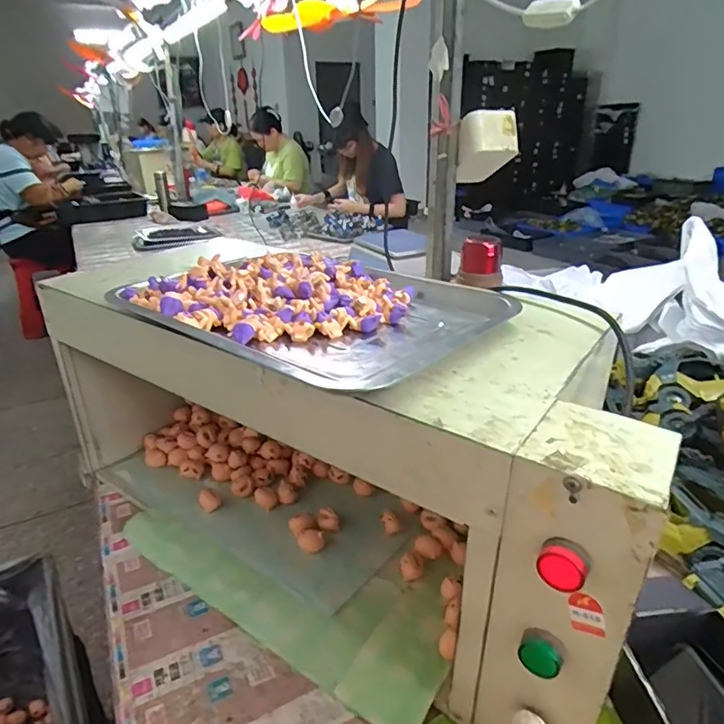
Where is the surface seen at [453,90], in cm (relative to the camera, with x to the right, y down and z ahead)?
(14.5, -43.0, 84.1)

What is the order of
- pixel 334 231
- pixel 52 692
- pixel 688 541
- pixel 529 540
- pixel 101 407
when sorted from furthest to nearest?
pixel 334 231 > pixel 52 692 > pixel 101 407 > pixel 688 541 > pixel 529 540

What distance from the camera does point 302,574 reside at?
57.1 cm

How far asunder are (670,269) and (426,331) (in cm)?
59.6

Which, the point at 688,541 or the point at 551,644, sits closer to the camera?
the point at 551,644

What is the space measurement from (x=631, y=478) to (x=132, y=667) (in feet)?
1.556

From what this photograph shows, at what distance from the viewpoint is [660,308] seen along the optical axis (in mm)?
868

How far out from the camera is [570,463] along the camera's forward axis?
30.9 cm

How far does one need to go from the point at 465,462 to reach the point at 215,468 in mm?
479

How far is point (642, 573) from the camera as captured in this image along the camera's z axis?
0.973ft

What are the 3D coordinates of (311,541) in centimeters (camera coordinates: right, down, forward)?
(-5.7, 20.6, 60.8)

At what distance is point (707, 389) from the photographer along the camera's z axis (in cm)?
68.9

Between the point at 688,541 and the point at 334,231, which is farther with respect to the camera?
the point at 334,231

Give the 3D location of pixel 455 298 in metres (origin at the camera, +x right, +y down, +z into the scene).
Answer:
(0.097, -0.066, 0.552)

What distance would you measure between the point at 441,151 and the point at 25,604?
1.069 metres

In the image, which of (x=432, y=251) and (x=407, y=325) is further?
(x=432, y=251)

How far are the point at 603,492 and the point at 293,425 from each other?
0.248 m

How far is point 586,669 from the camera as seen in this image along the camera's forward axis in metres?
0.348

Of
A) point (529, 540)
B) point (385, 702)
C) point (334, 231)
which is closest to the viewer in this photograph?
point (529, 540)

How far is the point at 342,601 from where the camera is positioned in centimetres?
54.5

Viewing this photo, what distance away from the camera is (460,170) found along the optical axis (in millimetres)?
882

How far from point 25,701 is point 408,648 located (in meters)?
0.867

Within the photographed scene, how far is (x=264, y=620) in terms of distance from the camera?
0.535 m
